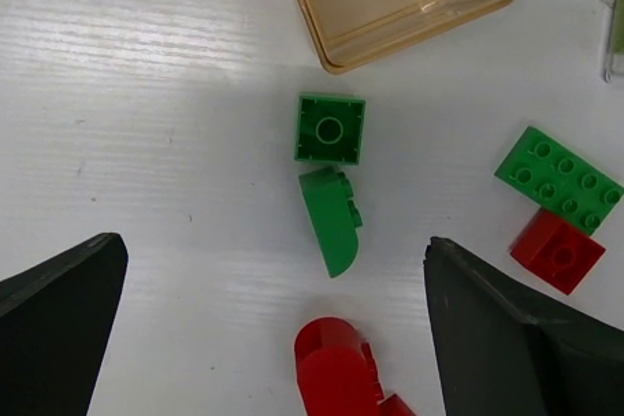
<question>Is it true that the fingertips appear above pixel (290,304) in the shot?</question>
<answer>yes</answer>
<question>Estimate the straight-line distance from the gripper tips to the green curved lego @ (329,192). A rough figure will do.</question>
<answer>0.11 m</answer>
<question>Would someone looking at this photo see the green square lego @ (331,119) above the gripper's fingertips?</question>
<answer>yes</answer>
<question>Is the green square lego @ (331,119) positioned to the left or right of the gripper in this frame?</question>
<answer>right</answer>
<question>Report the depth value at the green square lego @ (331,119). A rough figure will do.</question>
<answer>0.26 m</answer>
